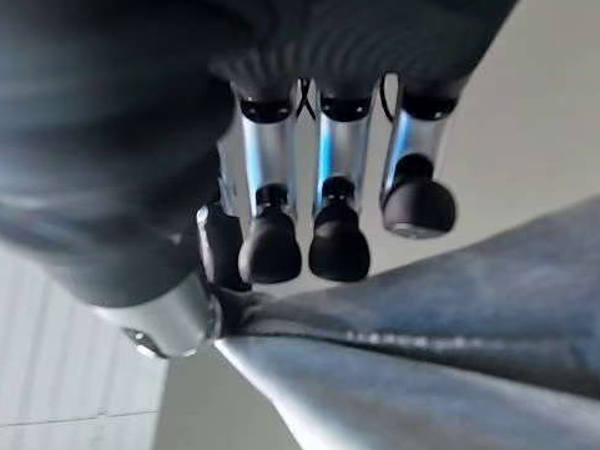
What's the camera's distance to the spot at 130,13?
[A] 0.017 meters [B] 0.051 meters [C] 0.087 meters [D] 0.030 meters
B
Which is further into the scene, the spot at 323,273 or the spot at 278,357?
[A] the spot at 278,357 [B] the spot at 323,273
B
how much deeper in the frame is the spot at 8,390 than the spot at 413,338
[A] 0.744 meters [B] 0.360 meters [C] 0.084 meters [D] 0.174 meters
A
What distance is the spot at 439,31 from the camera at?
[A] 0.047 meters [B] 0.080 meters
B
